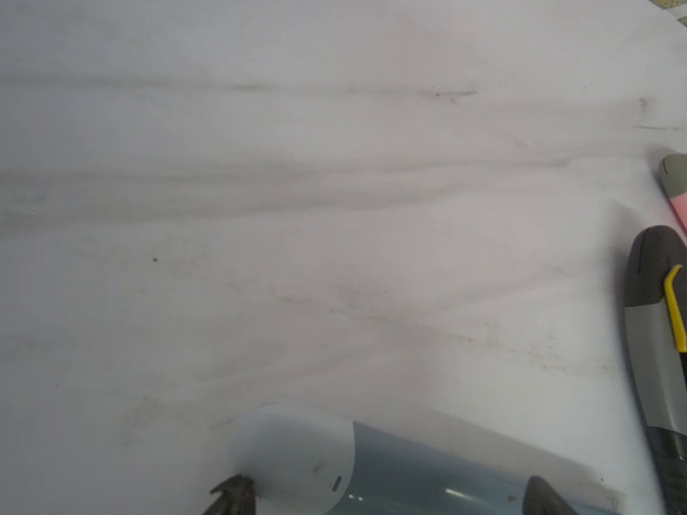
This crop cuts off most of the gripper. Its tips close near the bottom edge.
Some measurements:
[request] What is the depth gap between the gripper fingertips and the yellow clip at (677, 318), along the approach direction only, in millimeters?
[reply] 65 mm
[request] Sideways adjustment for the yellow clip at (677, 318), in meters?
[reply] 0.119 m right
